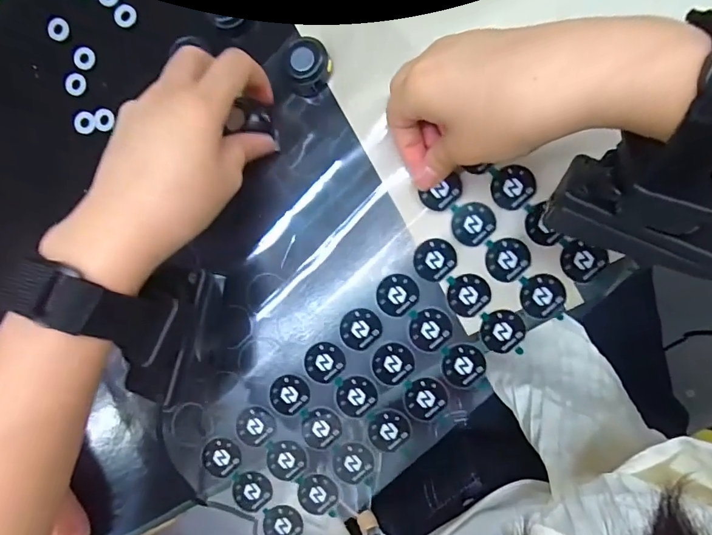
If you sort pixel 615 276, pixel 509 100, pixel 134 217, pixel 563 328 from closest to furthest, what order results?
1. pixel 509 100
2. pixel 134 217
3. pixel 615 276
4. pixel 563 328

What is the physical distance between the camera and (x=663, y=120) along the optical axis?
14.8 centimetres

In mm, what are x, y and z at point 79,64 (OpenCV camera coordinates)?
(-181, -133, 291)

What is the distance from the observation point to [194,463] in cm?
27.5

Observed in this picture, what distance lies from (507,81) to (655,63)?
1.82 inches

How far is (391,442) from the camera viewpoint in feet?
0.849

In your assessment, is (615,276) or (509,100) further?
(615,276)

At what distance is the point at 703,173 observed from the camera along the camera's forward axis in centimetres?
15.9

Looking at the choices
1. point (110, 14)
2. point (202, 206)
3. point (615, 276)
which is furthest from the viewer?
point (110, 14)

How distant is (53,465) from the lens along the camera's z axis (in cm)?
20.3

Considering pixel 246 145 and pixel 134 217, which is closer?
pixel 134 217

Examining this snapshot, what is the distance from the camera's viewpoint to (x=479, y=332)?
0.821ft

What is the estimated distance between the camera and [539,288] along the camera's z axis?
245 millimetres

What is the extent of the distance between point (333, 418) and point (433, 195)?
142 millimetres

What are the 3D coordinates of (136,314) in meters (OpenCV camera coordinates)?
(-0.103, 0.022, 0.208)

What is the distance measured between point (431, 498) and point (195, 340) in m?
0.199

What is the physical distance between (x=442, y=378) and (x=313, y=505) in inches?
4.29

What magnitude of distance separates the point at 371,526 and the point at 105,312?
0.233m

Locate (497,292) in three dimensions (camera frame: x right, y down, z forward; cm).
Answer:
(7.9, 1.4, 24.8)

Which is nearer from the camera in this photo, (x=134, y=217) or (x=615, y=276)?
(x=134, y=217)

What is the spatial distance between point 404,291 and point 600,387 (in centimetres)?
20.7

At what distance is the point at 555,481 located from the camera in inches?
10.77

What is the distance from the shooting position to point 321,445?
0.862 feet
